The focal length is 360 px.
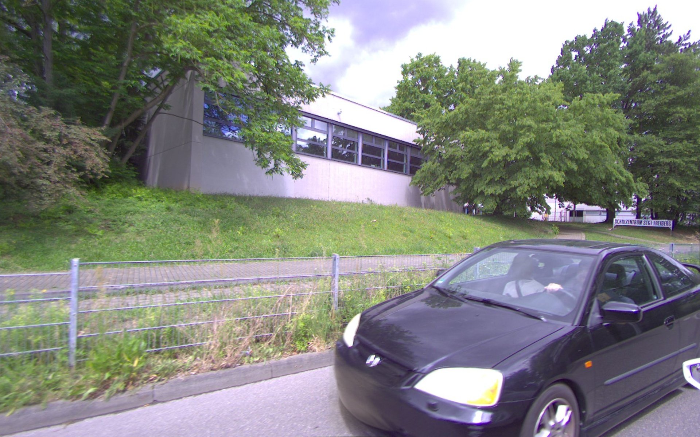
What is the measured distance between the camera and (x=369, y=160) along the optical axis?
1319 inches

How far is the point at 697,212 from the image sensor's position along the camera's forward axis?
94.1 feet

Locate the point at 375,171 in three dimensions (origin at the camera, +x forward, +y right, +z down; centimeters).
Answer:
(2890, 185, -382)

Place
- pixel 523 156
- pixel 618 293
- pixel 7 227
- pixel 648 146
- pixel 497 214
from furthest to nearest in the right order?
pixel 648 146 > pixel 497 214 > pixel 523 156 > pixel 7 227 > pixel 618 293

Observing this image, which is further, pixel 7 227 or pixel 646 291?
pixel 7 227

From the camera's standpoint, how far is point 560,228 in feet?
89.8

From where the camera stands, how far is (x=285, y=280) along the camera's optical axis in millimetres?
7711

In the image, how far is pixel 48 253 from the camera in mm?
8200

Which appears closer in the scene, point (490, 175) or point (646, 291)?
point (646, 291)

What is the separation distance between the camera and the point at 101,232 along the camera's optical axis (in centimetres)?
981

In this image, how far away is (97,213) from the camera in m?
10.7

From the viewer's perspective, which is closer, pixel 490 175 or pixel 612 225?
pixel 490 175

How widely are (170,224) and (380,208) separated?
10.3 m

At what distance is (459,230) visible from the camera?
1775 cm

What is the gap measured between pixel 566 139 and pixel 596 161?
5277mm

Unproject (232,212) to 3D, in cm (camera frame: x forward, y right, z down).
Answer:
(1305, -436, -30)

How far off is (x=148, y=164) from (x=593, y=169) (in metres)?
30.0

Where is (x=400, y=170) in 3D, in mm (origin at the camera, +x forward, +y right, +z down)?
(31165, 4131, -4242)

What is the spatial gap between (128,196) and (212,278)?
26.6 feet

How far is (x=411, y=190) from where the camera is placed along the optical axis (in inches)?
1273

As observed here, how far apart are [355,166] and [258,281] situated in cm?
2068

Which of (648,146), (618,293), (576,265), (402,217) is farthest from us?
(648,146)

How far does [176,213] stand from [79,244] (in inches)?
123
